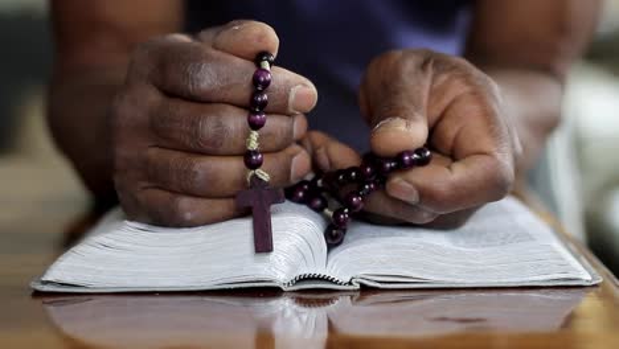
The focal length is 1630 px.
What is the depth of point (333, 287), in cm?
78.0
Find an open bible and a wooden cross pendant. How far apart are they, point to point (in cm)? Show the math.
Open bible: at (310, 257), depth: about 79.0 cm
Wooden cross pendant: at (261, 210), depth: about 79.7 cm
Difference in the image plane: about 3.3 cm
Depth difference = 79.7 - 79.0 = 0.7 cm
Straight-line distance = sqrt(difference in the image plane^2 + depth difference^2) = sqrt(3.3^2 + 0.7^2) = 3.4 cm
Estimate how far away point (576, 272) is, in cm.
79.2
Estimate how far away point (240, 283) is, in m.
0.774
